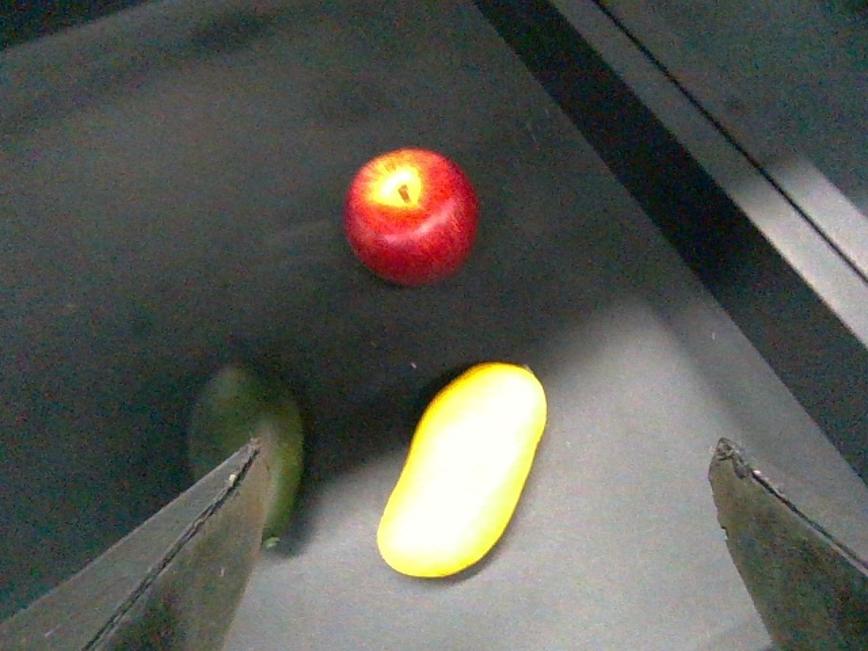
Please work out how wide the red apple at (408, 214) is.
approximately 7.9cm

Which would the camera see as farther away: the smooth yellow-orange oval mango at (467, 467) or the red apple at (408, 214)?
the red apple

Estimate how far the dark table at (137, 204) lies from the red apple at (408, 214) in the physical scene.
approximately 22.5cm

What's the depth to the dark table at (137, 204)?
approximately 39.4cm

